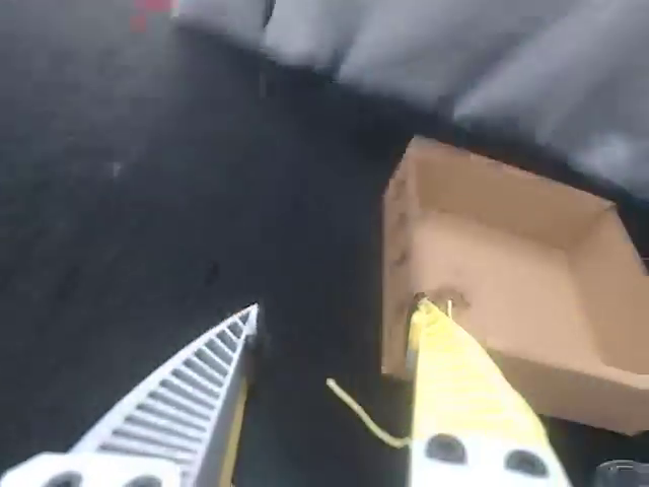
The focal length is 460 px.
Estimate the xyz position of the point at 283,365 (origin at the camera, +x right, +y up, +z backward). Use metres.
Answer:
(-0.016, -0.068, -0.247)

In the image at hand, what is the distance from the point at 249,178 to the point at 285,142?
6.0cm

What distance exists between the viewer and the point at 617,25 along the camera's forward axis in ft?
1.157

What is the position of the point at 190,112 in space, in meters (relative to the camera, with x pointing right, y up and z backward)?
(-0.102, 0.105, -0.382)

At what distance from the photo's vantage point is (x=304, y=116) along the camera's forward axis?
1.395 feet

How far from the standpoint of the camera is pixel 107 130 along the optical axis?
339 mm

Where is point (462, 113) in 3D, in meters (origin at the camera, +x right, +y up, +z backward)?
(0.147, 0.124, -0.454)

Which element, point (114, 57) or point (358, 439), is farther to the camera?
point (114, 57)

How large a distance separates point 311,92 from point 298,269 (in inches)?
9.13

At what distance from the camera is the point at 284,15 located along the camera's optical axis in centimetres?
44.1

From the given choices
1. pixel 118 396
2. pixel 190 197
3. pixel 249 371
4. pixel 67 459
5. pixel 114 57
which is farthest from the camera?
pixel 114 57

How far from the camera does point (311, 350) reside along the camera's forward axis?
0.259 metres

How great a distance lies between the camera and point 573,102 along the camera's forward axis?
0.407 metres

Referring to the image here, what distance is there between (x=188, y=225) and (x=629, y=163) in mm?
398

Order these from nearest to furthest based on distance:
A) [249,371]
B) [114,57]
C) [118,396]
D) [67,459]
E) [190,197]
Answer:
1. [67,459]
2. [249,371]
3. [118,396]
4. [190,197]
5. [114,57]

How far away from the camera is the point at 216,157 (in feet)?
1.157

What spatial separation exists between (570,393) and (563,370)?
2.6cm

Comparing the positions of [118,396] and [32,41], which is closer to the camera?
[118,396]

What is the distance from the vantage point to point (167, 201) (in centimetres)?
30.8

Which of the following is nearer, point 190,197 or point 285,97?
point 190,197

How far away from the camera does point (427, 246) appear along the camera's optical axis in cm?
34.7

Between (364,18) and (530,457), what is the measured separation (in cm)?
42.1

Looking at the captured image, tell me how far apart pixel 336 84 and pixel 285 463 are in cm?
38.0
